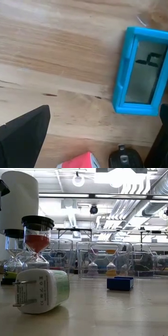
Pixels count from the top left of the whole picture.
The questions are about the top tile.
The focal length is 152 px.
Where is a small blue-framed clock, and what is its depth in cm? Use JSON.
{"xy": [144, 70], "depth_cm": 11.1}
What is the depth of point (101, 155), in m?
0.15
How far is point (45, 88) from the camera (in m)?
0.12
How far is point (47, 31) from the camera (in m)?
0.10
